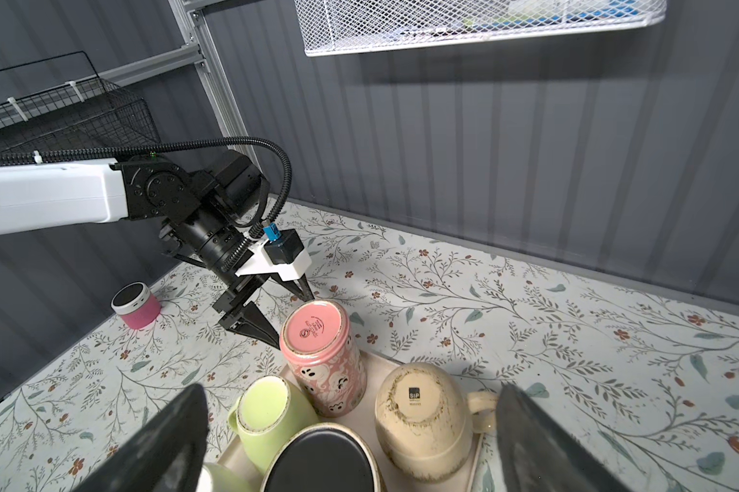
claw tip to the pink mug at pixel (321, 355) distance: 27.2 cm
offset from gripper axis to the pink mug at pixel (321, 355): left by 3.8 cm and down by 19.2 cm
